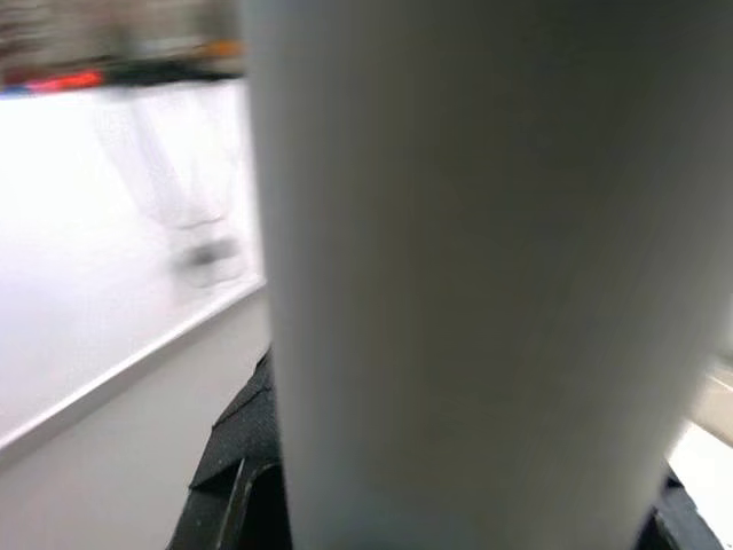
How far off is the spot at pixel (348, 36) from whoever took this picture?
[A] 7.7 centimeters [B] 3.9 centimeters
B

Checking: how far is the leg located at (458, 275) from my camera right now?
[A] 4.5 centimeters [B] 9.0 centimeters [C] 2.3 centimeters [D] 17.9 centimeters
A

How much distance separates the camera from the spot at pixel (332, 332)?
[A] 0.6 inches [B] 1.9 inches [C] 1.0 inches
B

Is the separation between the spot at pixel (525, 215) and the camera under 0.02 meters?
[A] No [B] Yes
A

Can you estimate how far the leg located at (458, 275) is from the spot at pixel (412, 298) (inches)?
0.2 inches

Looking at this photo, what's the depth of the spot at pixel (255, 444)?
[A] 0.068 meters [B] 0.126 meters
A

